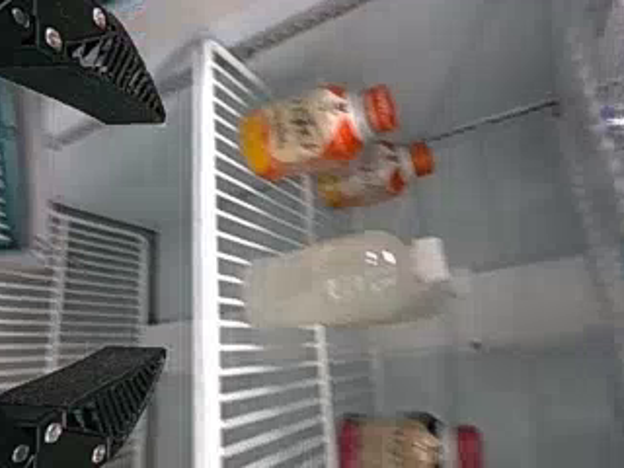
Estimate depth: pixel (363, 299). Roughly is fine.
0.30 meters.
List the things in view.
Bottles, white wire shelves, black gripper fingers
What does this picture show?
A blurry, sideways view of several bottles on a white wire shelf in what looks like a fridge, with black gripper fingers at the left edge.
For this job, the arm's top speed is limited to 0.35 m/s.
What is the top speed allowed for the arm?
The arm's top speed is 0.35 m/s.
